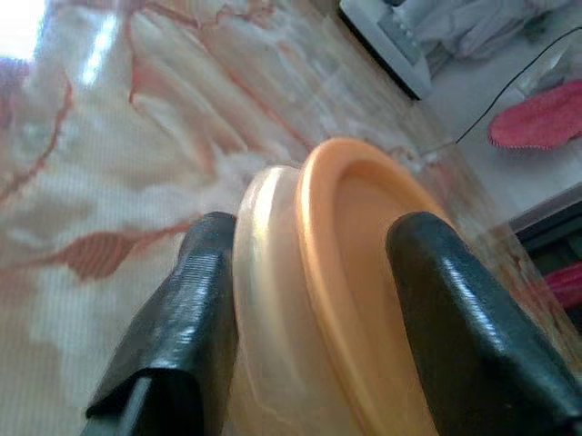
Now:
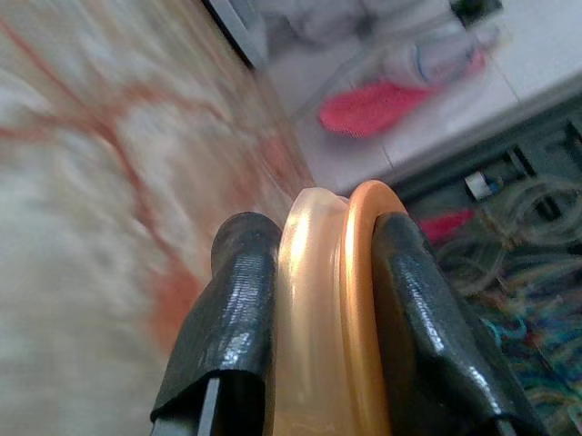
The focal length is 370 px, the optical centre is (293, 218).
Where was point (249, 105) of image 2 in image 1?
[422, 137]
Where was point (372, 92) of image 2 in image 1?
[555, 96]
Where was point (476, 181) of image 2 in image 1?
out of view
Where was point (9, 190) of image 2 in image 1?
hidden
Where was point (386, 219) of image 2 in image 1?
on the gripper
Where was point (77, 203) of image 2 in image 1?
hidden
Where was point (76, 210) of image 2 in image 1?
hidden
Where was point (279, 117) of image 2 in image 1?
[447, 142]
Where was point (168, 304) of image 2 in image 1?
hidden
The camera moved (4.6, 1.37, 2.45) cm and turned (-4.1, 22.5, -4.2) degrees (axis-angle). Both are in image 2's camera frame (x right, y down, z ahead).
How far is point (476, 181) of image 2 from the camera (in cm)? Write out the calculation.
Same point in image 1: out of view, so can't triangulate
Depth ≈ 85.6 cm
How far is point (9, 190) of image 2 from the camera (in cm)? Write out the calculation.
Same point in image 1: hidden, so can't triangulate
Depth ≈ 15.5 cm
